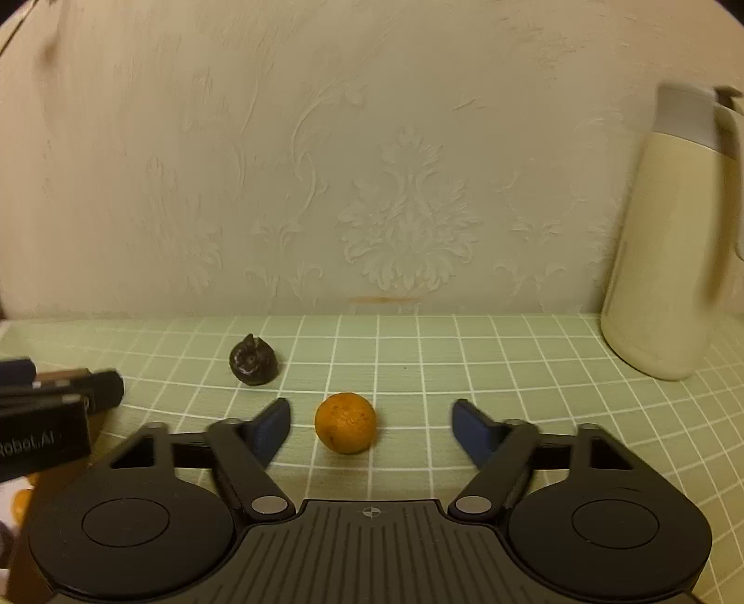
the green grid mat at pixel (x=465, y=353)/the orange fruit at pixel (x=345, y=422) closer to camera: orange fruit
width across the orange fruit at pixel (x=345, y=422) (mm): 40
